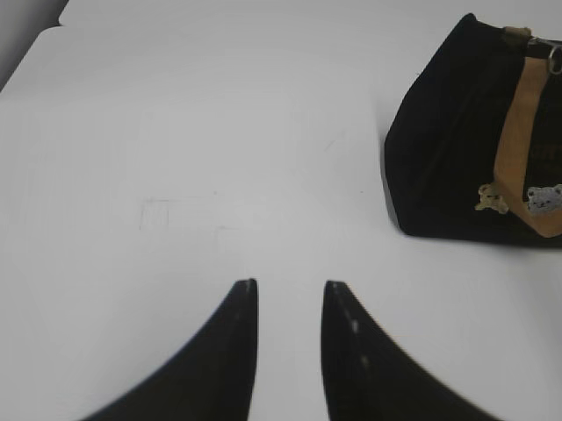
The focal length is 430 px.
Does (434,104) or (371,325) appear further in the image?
(434,104)

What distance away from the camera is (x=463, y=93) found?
1.032 feet

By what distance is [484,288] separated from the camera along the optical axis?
37.2cm

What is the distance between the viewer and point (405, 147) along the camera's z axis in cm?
39.5

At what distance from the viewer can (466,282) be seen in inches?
14.70

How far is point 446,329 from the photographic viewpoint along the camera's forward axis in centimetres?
34.3

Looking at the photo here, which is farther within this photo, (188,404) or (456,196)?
(456,196)

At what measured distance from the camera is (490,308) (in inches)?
14.15

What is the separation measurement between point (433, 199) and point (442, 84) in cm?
9.8

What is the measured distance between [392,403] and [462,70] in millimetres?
297

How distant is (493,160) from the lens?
0.339m

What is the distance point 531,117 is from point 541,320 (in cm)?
17.0

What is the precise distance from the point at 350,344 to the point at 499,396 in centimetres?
29.4

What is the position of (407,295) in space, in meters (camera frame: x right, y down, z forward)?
(0.103, 0.081, 0.359)

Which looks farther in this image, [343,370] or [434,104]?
[434,104]

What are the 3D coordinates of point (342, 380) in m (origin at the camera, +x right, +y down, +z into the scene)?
(0.012, 0.037, 0.089)

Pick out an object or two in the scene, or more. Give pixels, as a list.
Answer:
- black bag (457, 149)

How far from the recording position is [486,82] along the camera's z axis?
0.981 feet
